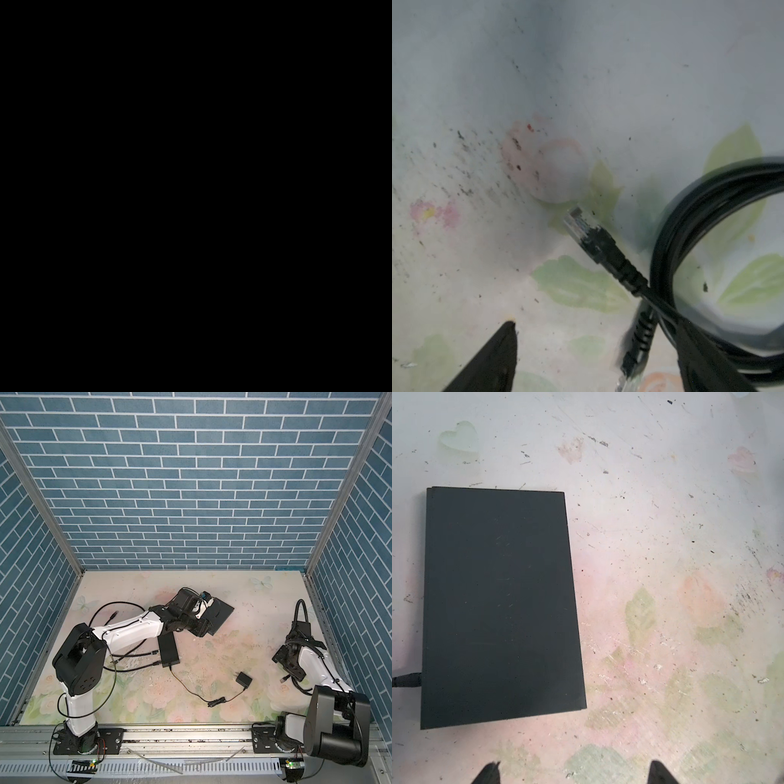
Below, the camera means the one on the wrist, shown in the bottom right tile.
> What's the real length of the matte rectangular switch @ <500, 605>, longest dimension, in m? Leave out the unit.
0.156
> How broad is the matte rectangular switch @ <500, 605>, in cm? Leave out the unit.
10.1
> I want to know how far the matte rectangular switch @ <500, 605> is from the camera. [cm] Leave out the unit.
17.5
